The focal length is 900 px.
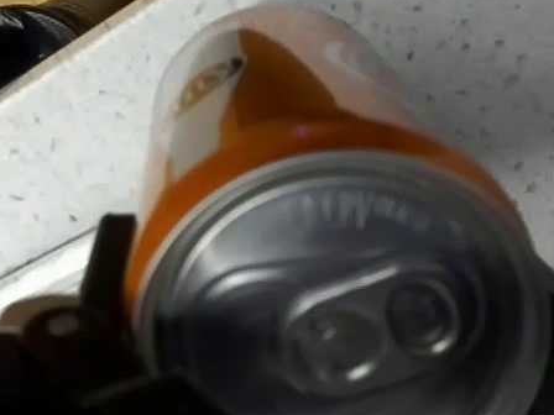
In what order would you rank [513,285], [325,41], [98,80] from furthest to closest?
[98,80] → [325,41] → [513,285]

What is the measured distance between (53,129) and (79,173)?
0.014 meters

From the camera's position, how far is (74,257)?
24.4 centimetres

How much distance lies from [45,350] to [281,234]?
37 mm

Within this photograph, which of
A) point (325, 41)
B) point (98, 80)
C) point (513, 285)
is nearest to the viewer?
point (513, 285)

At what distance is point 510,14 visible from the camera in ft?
0.746

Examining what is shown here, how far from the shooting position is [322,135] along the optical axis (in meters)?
0.129

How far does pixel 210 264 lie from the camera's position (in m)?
0.131

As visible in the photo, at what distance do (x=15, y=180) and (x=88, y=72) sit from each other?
1.46 inches

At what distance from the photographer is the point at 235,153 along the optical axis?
0.427ft

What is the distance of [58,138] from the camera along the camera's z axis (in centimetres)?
23.3

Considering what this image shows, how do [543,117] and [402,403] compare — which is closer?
[402,403]

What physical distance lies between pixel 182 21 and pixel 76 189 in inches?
2.12

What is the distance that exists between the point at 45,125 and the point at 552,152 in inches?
5.09

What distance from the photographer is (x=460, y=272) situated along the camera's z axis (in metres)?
0.134

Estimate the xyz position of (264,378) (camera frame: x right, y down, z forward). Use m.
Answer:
(-0.002, 0.025, 0.137)

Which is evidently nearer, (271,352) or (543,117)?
(271,352)

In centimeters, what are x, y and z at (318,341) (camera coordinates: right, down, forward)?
(0.5, 1.9, 13.5)

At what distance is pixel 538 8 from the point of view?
22.7 centimetres

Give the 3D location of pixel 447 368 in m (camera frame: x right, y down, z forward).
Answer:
(0.024, 0.023, 0.138)

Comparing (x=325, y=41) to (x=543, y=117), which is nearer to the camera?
(x=325, y=41)

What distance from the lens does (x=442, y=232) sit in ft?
0.434

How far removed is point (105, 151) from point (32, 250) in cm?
3.6
